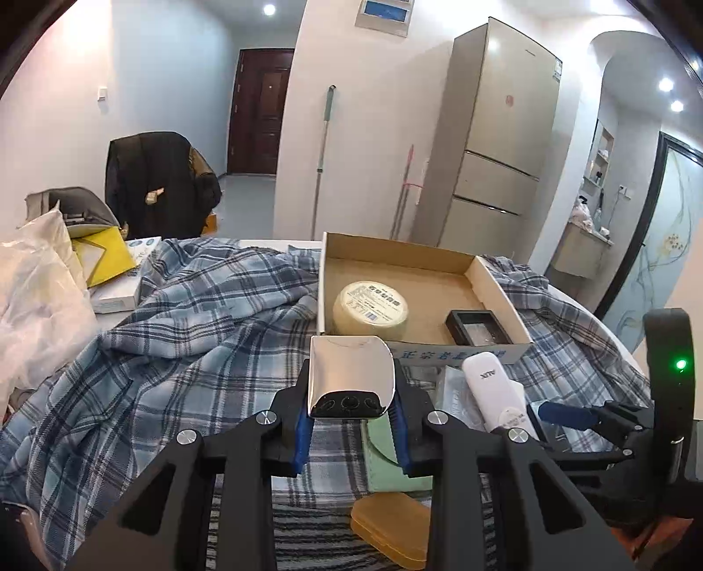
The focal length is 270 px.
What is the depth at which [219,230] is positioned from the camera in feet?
6.801

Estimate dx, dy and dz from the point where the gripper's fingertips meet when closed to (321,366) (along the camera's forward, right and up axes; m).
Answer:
(-0.034, -0.011, 0.009)

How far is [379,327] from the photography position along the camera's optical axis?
0.226 meters

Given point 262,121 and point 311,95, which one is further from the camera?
point 262,121

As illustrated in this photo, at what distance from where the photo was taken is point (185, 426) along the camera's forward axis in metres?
0.162

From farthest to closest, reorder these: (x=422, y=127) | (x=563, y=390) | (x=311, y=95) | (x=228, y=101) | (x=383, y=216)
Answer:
(x=228, y=101)
(x=383, y=216)
(x=422, y=127)
(x=311, y=95)
(x=563, y=390)

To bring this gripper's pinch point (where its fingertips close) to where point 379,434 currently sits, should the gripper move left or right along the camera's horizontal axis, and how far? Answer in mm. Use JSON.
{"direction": "right", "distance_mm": 20}

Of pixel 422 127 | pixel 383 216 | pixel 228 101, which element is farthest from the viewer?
pixel 228 101

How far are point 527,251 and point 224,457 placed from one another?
2.002m

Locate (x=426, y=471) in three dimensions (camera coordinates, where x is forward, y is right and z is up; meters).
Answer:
(0.066, 0.022, -0.052)

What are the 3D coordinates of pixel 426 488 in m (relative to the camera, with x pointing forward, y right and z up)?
(0.151, 0.053, -0.137)

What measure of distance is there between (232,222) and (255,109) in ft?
7.825

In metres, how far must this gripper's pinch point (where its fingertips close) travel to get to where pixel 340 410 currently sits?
0.043

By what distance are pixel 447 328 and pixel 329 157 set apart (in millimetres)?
1503

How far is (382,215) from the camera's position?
1748 mm

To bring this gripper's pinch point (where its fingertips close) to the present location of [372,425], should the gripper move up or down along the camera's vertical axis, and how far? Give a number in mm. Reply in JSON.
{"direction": "down", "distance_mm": 55}

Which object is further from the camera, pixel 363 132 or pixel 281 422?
pixel 363 132

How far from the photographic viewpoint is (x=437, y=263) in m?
0.399

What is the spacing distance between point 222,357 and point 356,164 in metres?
1.595

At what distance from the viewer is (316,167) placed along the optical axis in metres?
1.523

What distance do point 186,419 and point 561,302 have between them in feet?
1.683

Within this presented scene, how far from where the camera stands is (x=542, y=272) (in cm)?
164.7

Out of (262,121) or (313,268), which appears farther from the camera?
(262,121)

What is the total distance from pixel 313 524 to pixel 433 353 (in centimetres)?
18.1

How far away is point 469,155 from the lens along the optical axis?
1.101 m

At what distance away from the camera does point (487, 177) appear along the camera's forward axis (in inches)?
45.81

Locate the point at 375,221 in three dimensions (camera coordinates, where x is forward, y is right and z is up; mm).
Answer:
(1764, 160, 507)
